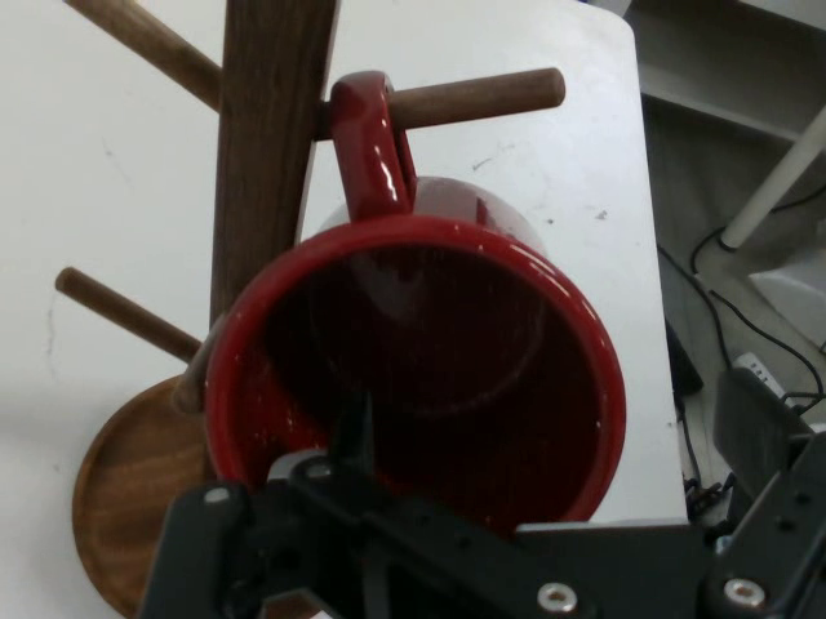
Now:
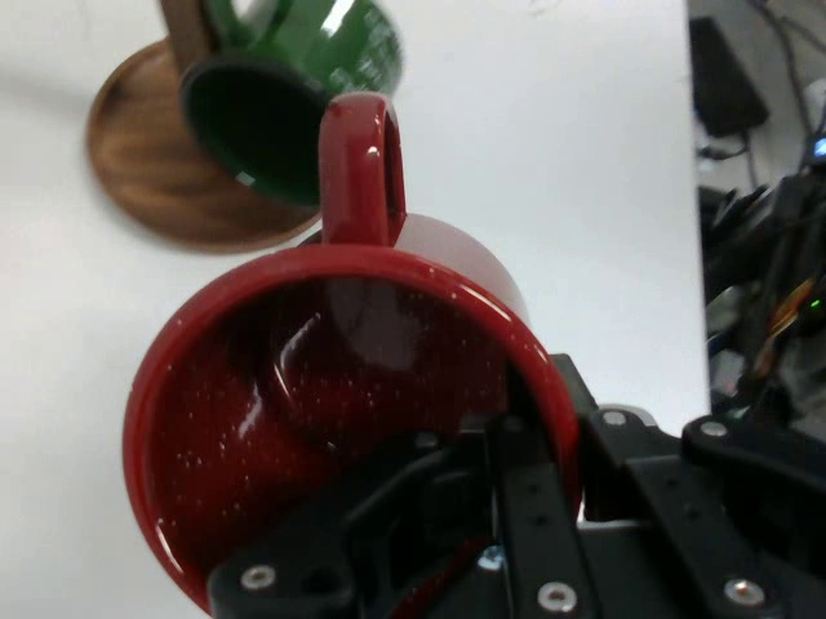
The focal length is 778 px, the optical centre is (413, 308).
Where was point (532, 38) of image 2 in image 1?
hidden
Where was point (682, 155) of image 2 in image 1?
[674, 511]
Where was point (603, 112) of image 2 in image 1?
hidden
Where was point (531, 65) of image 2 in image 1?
hidden
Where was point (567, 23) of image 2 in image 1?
hidden
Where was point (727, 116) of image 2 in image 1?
hidden
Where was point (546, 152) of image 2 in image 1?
hidden
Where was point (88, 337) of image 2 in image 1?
out of view
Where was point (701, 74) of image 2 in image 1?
hidden
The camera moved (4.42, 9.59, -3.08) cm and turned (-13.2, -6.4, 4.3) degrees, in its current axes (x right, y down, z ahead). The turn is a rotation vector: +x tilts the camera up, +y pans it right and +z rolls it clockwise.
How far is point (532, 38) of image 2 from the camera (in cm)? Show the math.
In image 1: hidden, so can't triangulate
Depth by eye: about 51.2 cm
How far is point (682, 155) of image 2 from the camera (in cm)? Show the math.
In image 1: (674, 511)
Lens distortion: small
Corrected for the turn = (674, 511) rotated by (13.2, 6.4, -4.3) degrees = (774, 309)
Disparity in y = 309 - 155 = 154 px
Pixels from centre = 309 - 308 = 1 px
Depth = (focal length * move down - pixels from centre * move ahead) / disparity = (778 * 9.59 - 1 * (-3.08)) / 154 = (7461.02 - (-3.08)) / 154 = 7464.1 / 154 = 48.5 cm
